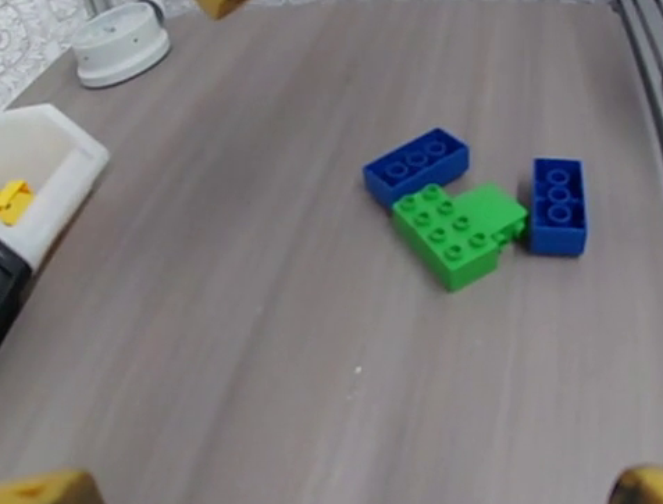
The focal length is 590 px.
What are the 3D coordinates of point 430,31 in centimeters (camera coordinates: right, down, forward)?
(9.6, -21.4, 53.0)

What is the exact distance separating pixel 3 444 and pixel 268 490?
0.171 metres

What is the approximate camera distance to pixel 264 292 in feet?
1.111

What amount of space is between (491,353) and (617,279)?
88 millimetres

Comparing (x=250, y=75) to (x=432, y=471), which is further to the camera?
(x=250, y=75)

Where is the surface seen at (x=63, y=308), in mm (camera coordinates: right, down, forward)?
(-181, 39, 359)

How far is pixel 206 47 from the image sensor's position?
600mm

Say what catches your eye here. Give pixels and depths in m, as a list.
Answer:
- counter (248, 357): 0.308 m
- green lego (459, 231): 0.317 m

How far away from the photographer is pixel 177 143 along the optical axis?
1.539 feet

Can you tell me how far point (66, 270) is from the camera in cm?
38.5

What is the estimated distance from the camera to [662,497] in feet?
0.244

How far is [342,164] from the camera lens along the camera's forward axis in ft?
1.334

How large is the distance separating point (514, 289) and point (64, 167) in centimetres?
32.8

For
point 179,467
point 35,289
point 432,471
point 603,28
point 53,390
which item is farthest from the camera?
point 603,28

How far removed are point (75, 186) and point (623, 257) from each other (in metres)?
0.375

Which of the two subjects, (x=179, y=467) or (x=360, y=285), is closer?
(x=179, y=467)

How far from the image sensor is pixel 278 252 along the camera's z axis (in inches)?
14.13

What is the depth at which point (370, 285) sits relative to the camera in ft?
1.076
